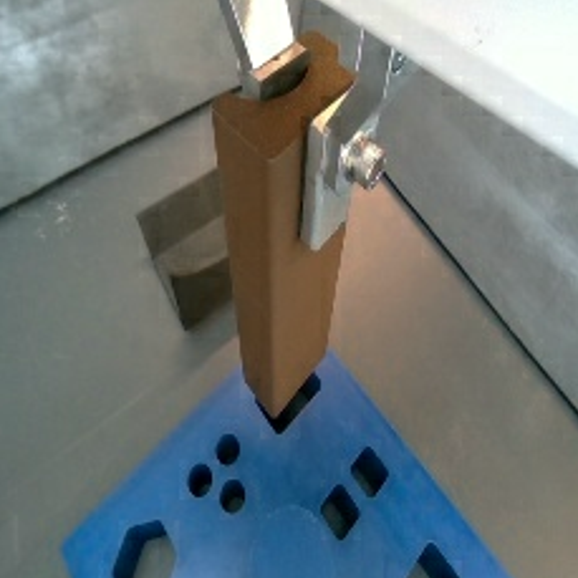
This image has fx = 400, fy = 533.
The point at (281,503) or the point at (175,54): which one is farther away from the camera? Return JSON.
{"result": "point at (175,54)"}
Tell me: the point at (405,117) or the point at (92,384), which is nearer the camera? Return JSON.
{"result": "point at (92,384)"}
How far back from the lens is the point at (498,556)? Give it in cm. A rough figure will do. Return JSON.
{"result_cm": 33}
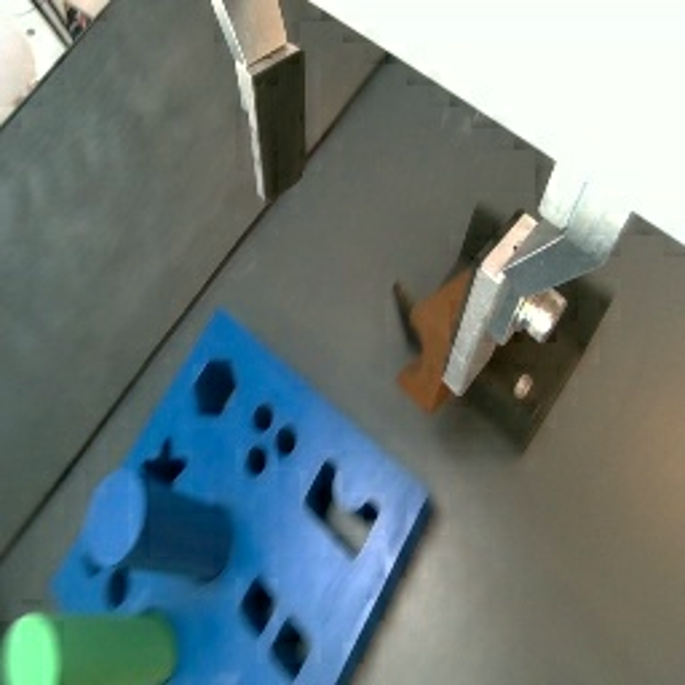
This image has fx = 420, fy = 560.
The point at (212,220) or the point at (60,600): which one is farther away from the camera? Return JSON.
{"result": "point at (212,220)"}
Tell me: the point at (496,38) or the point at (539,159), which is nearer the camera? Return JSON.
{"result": "point at (496,38)"}
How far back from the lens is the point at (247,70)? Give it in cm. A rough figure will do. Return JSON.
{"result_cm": 14}
